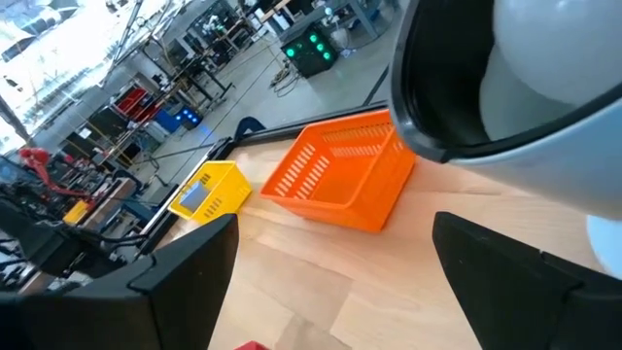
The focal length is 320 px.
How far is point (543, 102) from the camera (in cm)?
10.1
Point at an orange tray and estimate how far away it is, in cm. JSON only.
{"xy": [340, 175], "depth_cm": 37.3}
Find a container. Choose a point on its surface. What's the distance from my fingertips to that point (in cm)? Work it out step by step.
Where the fingertips would meet: at (340, 226), depth: about 10.9 cm
Container: at (231, 189), depth: about 48.7 cm
Forward = object depth - fingertip depth = 48.7 - 10.9 = 37.8 cm
Right of the fingertips: about -13.1 cm
Down from the fingertips: about 0.6 cm
Distance = sqrt(forward^2 + right^2 + down^2) = sqrt(37.8^2 + (-13.1)^2 + 0.6^2) = 40.0 cm
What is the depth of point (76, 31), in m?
3.67
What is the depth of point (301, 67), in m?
3.58
